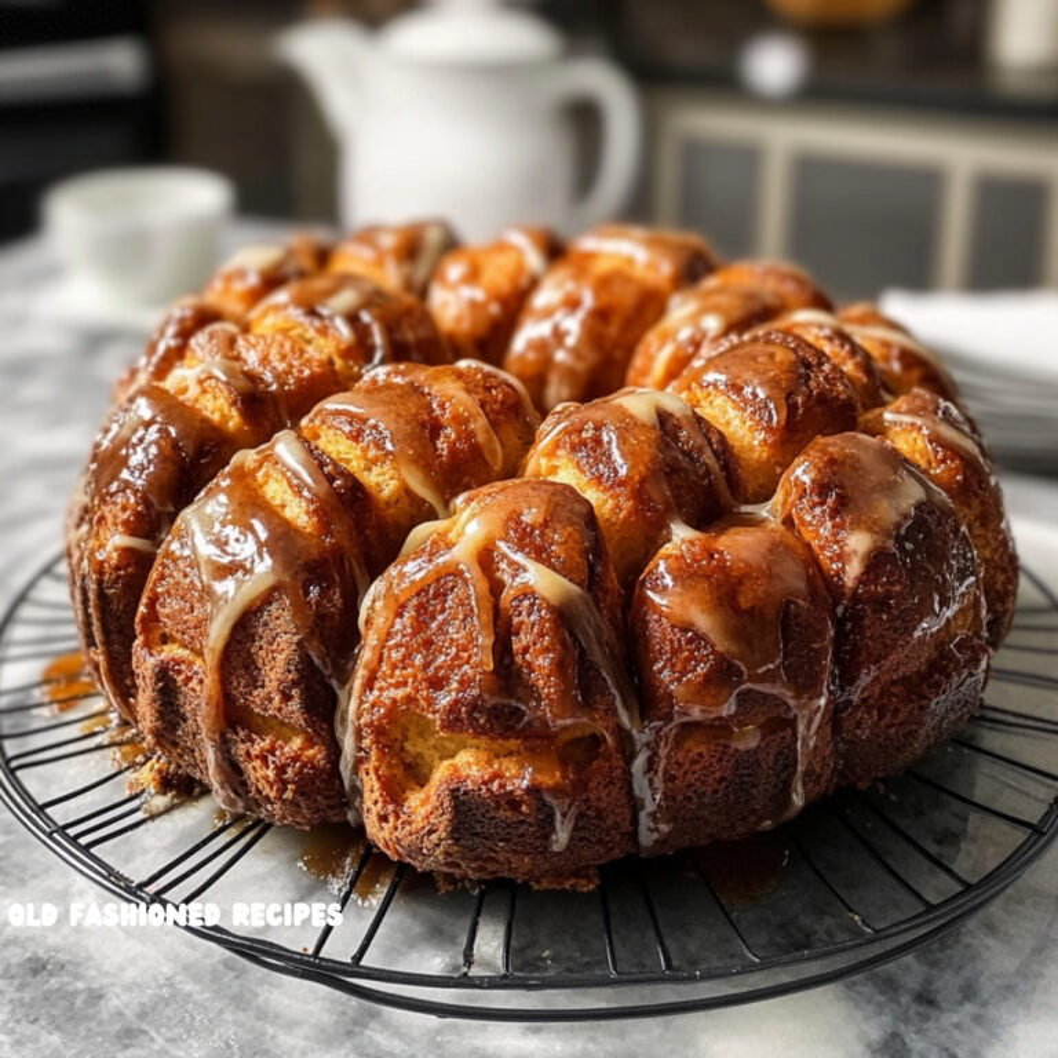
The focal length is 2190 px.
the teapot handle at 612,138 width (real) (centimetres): 4
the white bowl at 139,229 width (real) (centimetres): 8
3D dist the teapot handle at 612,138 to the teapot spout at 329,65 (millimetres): 143
